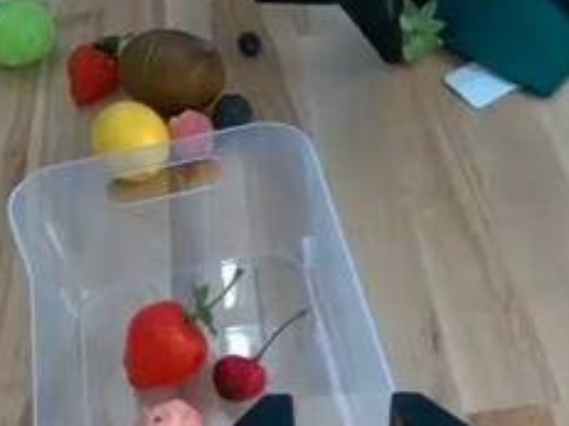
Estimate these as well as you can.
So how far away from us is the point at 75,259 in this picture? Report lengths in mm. approximately 420mm
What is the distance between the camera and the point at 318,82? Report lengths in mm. approximately 527mm
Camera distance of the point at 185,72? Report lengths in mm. approximately 491mm
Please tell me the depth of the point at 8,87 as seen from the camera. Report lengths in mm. approximately 550mm
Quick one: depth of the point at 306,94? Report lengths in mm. approximately 520mm
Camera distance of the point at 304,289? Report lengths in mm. approximately 417mm
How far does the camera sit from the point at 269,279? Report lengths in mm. approximately 422mm
